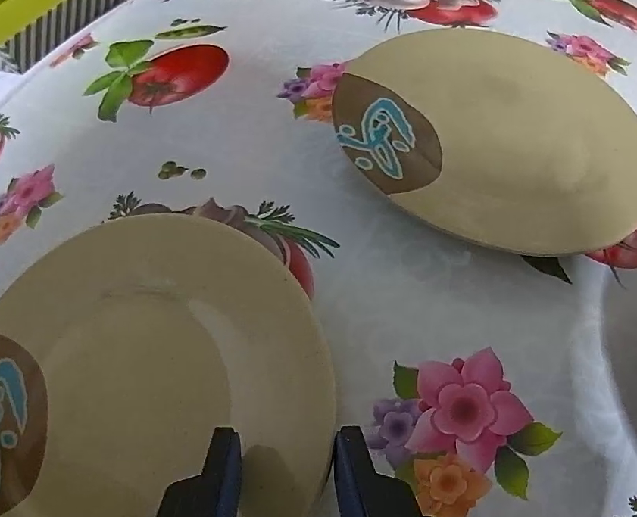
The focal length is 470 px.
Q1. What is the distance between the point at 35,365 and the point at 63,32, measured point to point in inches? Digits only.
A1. 13.7

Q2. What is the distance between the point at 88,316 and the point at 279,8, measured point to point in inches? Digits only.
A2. 10.1

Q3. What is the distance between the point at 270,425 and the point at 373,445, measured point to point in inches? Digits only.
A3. 1.4

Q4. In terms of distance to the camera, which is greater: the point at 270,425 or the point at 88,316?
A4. point at 88,316

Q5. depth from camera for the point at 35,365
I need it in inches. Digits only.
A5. 5.6

